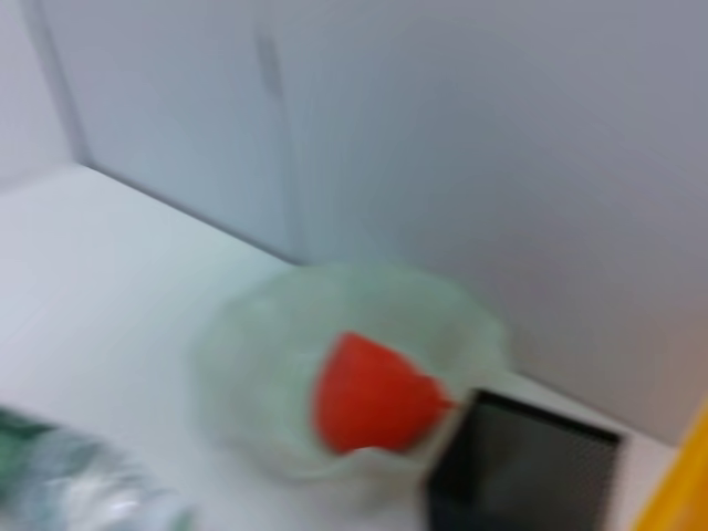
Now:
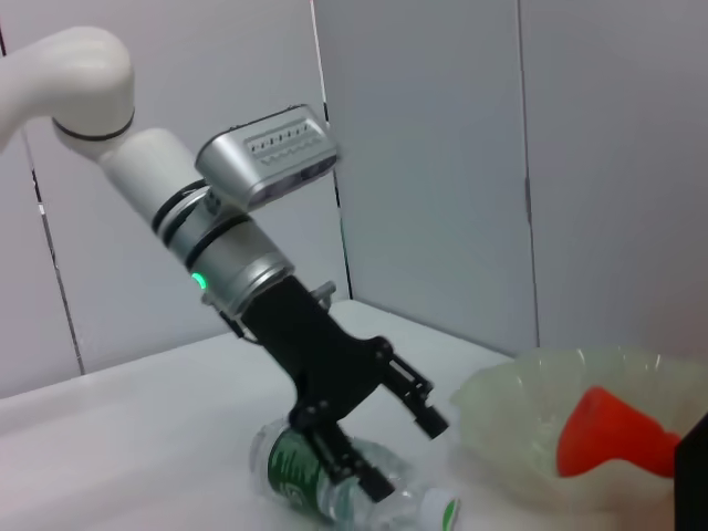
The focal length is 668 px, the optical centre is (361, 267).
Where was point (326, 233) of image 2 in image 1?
[35, 81]
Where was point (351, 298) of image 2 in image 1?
[84, 164]
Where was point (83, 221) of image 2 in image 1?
out of view
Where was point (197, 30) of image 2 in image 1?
out of view
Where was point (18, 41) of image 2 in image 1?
out of view
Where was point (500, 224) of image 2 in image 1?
[241, 96]
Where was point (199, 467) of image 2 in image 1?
out of view
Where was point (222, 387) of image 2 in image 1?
out of view
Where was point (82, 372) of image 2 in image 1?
out of view
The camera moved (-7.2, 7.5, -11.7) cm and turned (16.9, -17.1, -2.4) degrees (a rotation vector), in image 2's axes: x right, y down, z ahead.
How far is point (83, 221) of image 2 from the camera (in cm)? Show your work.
In image 1: out of view, so can't triangulate
Depth by eye ~ 84.6 cm
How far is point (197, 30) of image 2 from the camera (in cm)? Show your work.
In image 1: out of view, so can't triangulate
Depth by eye ~ 88.9 cm
